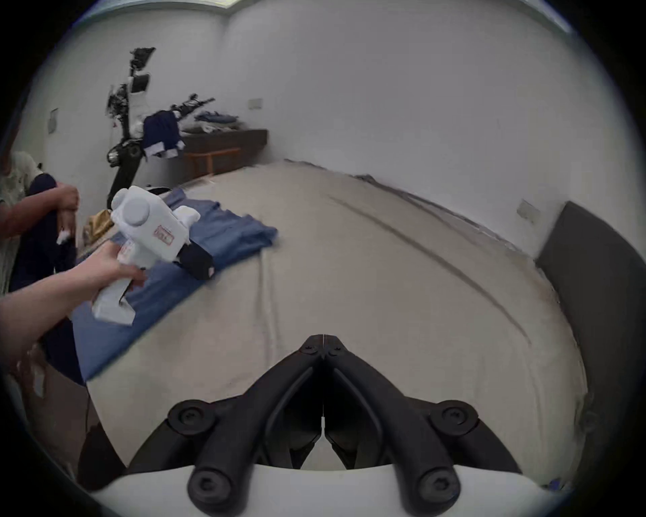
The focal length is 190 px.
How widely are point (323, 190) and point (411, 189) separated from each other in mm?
631

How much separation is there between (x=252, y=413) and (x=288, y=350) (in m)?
0.22

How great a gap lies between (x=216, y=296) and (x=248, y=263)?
0.10 m

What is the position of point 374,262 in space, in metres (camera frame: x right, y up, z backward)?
(0.121, -0.009, -0.438)

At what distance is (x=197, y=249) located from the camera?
28.0cm

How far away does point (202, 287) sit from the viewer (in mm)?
315

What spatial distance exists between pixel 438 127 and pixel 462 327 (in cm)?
105.0

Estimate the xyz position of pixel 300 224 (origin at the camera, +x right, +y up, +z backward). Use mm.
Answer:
(-63, 96, -527)

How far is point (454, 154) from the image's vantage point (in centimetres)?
80.5

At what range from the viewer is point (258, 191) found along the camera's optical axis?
2.271 feet

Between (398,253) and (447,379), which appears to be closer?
(447,379)

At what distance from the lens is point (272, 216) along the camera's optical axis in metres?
0.55

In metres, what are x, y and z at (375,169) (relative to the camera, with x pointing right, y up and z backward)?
(0.336, 0.576, -1.117)

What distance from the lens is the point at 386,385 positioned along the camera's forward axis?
0.06 m

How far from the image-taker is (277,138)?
1363mm

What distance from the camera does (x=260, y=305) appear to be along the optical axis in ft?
1.01

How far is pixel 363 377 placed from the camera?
0.07 m

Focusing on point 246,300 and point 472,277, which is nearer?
point 246,300

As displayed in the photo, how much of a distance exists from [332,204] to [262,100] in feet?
4.57

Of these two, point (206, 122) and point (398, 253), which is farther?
point (206, 122)

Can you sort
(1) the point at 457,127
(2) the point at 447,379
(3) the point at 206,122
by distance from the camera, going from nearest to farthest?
1. (2) the point at 447,379
2. (1) the point at 457,127
3. (3) the point at 206,122

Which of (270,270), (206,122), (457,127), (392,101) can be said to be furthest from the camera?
(206,122)

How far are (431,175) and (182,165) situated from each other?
1.77 meters
